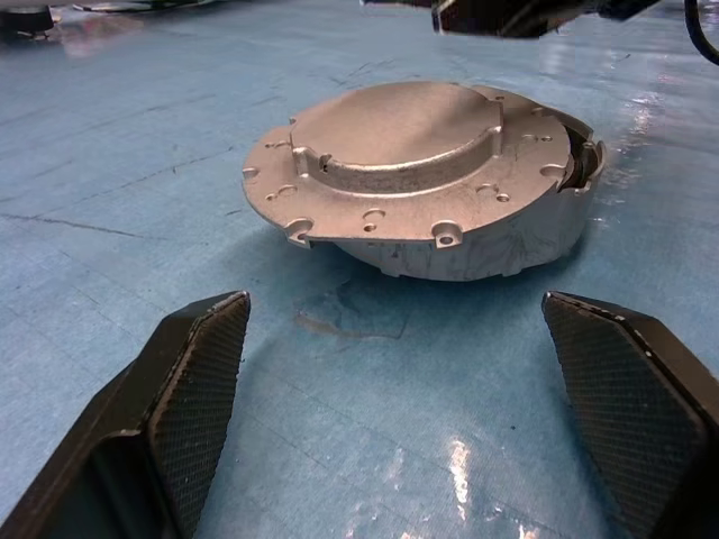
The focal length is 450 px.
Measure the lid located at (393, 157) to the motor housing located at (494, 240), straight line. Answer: 0.033 m
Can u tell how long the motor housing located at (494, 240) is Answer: 0.102 m
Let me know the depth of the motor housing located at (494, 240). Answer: 0.111 m
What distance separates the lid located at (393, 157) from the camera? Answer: 0.113 m
